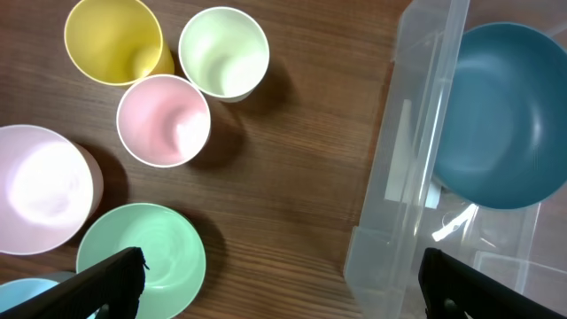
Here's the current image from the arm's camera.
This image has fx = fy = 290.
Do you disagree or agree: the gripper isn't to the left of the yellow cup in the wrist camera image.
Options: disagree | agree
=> agree
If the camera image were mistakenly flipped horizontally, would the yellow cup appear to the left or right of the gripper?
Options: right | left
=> right
